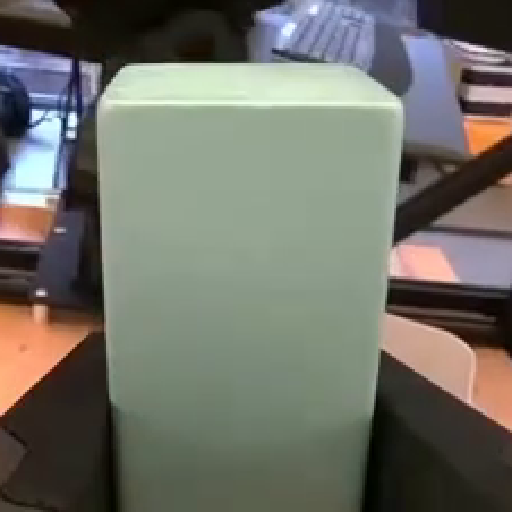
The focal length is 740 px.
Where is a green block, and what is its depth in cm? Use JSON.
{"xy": [248, 148], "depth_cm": 7.3}
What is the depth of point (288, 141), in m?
0.072
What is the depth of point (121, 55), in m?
0.162
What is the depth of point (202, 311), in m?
0.079
